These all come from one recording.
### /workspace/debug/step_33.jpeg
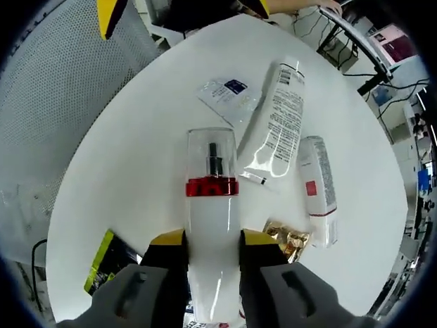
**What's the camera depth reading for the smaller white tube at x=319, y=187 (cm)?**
12.2

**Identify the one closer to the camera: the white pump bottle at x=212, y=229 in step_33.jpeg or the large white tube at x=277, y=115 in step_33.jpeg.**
white pump bottle

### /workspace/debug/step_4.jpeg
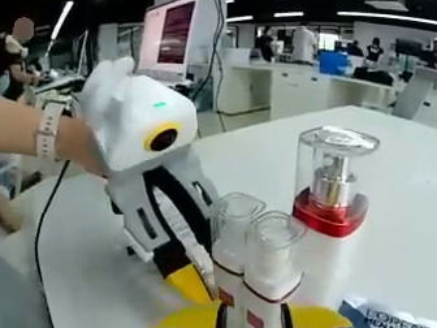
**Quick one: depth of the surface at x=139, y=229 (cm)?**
19.9

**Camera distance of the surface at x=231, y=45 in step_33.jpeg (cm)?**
18.4

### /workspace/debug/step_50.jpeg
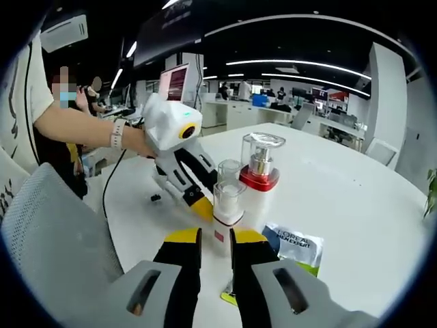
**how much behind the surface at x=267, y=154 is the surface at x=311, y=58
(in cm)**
263.3

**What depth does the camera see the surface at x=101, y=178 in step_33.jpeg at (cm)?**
12.1

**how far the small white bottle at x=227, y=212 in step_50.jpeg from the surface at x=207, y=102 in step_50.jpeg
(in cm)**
358.7

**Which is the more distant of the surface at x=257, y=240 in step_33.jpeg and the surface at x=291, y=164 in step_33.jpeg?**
surface at x=291, y=164 in step_33.jpeg

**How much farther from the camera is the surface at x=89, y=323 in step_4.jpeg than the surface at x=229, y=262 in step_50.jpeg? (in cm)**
3.3

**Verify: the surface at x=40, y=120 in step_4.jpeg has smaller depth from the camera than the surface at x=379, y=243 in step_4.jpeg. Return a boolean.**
true

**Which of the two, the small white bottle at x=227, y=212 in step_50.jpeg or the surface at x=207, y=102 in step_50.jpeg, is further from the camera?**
surface at x=207, y=102 in step_50.jpeg

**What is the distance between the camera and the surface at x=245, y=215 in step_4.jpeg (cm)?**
15.2

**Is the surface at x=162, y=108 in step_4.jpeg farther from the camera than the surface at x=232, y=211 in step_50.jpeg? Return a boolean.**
true

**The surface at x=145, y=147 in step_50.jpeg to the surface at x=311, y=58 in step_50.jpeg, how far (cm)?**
506.5

